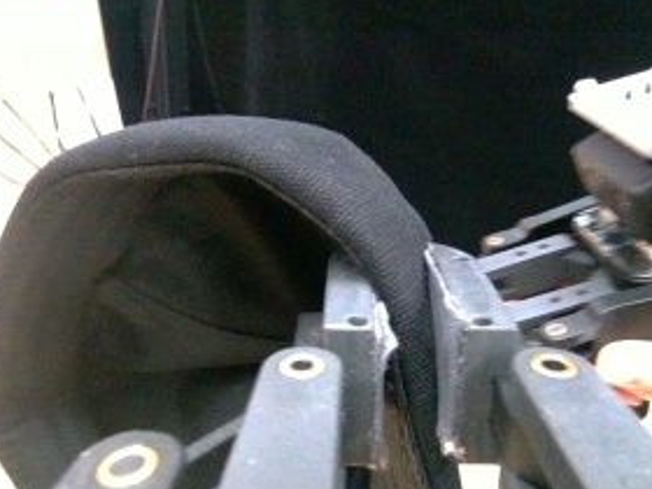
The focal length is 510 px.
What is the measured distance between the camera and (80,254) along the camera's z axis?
16.6cm

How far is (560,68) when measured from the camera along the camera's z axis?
776mm

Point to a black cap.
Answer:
(203, 247)

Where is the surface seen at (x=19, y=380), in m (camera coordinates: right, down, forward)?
(-0.103, 0.046, 0.172)

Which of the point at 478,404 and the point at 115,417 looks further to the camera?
the point at 115,417

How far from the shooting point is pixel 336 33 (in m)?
1.105

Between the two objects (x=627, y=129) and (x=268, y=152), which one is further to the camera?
(x=627, y=129)

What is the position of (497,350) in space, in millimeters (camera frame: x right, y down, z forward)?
(27, 17, 77)

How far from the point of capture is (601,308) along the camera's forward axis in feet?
0.586

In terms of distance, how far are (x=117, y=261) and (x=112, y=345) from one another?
0.114 ft

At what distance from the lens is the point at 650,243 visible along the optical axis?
0.189 m

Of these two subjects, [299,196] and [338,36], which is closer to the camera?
[299,196]

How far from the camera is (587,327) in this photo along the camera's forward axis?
0.179 metres

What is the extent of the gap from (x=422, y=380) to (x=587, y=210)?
16.7cm

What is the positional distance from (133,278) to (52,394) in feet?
0.164

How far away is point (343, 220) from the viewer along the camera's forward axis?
0.097 meters

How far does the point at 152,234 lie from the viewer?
6.96 inches

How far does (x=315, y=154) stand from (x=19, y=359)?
130mm
